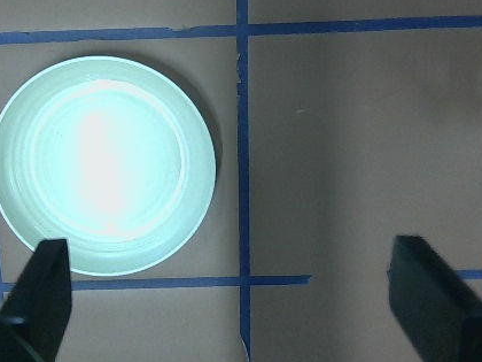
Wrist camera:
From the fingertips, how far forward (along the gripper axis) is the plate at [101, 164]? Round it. 32 cm.
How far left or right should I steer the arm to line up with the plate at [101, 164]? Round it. 10 cm left.
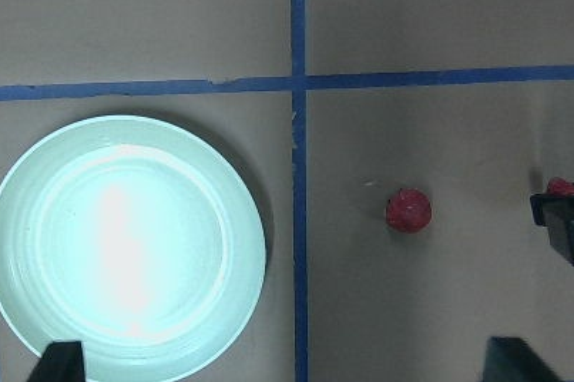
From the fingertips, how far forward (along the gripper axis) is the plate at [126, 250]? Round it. 32 cm.
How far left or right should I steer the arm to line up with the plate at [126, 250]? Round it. 10 cm left.
